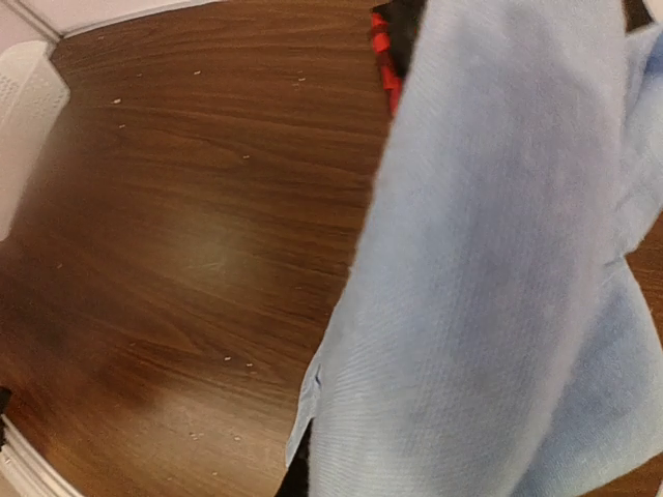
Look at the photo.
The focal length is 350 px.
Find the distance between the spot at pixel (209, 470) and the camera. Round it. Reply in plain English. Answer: 27cm, roughly.
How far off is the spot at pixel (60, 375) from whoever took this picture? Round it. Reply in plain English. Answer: 33cm, roughly.
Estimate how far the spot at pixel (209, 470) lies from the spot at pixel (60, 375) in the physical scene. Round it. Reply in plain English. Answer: Straight line: 24cm.
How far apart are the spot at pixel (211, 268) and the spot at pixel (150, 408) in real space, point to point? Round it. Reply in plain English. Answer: They're about 16cm apart.
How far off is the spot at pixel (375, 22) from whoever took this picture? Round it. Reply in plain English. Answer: It's 33cm away.
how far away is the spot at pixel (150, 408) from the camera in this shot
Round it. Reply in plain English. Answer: Maybe 30cm.
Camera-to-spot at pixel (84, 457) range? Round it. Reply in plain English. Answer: I'd estimate 30cm.
